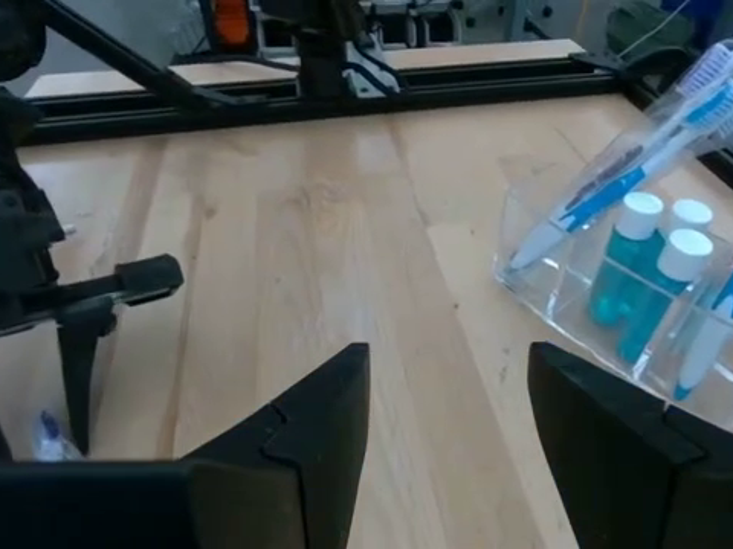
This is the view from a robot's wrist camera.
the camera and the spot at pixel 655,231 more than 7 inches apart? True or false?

True

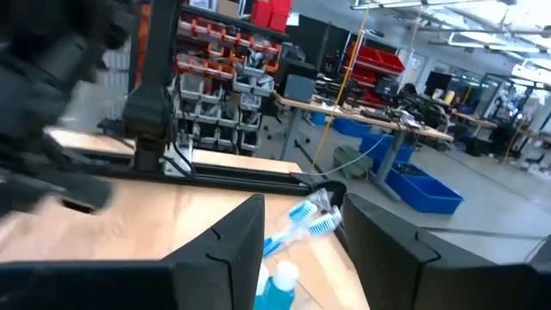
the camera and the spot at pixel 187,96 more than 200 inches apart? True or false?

False

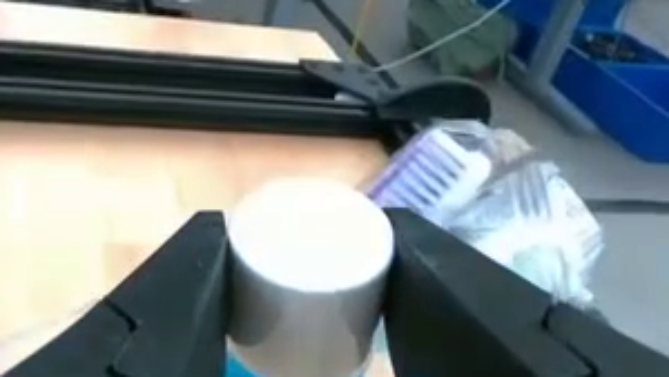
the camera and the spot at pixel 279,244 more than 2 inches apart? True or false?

True

